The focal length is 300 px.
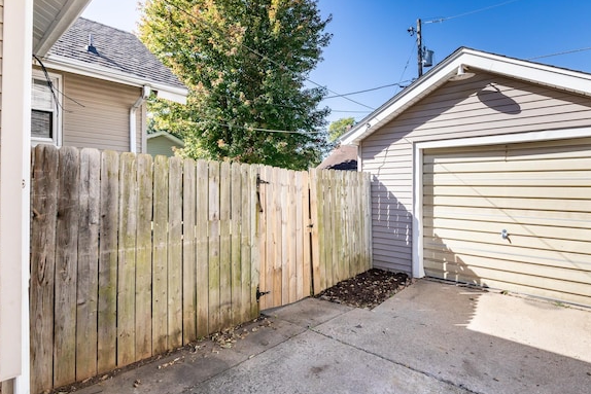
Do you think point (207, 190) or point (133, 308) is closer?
point (133, 308)

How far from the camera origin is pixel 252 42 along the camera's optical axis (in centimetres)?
1276

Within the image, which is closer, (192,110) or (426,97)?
(426,97)

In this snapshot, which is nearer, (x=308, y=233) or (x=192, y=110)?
(x=308, y=233)

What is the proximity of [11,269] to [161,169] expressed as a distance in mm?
1281

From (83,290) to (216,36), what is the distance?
12.7m

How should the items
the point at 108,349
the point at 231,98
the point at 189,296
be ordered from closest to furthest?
1. the point at 108,349
2. the point at 189,296
3. the point at 231,98

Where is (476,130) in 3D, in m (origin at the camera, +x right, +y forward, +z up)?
(2.97, 4.78, 1.10)

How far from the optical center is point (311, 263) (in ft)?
15.1

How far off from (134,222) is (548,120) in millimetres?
5418

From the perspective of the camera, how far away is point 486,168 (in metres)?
4.84

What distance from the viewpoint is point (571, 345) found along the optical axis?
304cm

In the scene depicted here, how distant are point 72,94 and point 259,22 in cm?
948

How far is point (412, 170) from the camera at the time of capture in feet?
17.9

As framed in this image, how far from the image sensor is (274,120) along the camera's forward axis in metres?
13.0

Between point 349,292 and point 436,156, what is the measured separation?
114 inches

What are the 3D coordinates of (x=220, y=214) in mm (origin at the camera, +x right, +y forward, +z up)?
(-825, 3375, -194)

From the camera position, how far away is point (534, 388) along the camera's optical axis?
236 centimetres

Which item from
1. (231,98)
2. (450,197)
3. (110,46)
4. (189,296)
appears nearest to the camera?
(189,296)

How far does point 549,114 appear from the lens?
163 inches

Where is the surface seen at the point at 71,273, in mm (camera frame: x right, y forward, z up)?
(-1699, 2363, -579)

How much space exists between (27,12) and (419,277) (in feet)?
19.5

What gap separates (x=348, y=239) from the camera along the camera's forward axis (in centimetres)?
533
